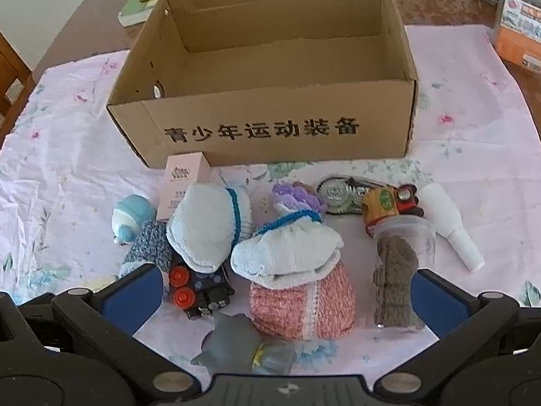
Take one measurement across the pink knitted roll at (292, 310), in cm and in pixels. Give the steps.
Real size ~ 8.4 cm
Opposite edges: (252, 321), (355, 295)
Size in pixels = sqrt((355 - 252)**2 + (321 - 295)**2) = 106 px
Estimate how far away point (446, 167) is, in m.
0.369
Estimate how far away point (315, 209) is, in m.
0.333
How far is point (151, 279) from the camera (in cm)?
12.0
